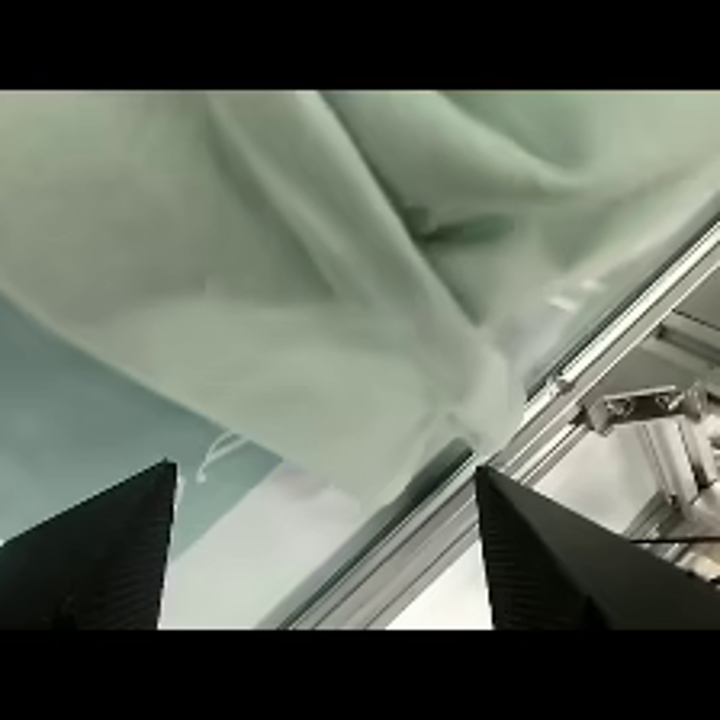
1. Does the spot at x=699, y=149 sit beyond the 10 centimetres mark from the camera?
yes
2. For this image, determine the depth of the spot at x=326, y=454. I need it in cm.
25.5 centimetres
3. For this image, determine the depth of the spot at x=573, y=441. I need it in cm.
31.7 centimetres
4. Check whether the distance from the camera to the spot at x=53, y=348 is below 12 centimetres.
no
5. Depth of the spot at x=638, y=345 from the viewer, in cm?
30.2 centimetres
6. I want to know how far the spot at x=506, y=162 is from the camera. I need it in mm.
243 millimetres
